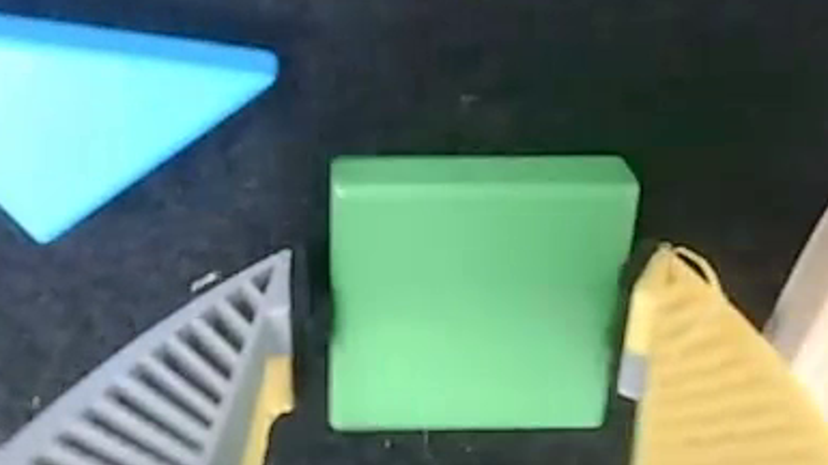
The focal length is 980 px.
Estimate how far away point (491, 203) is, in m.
0.107
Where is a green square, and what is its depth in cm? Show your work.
Pixel: (478, 293)
Opposite edges: (332, 293), (620, 293)
Apparent span = 620 - 332 = 288 px
Real span ~ 3.3 cm
Depth = focal length * real span / apparent span = 980 * 3.3 / 288 = 11.2 cm
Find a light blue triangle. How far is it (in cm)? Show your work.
Pixel: (44, 93)
Opposite edges: (19, 226), (48, 19)
Apparent span = sqrt((48 - 19)**2 + (226 - 19)**2) = 209 px
Real span ~ 2.3 cm
Depth = focal length * real span / apparent span = 980 * 2.3 / 209 = 10.8 cm
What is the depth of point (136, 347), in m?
0.103
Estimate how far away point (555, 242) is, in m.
0.109
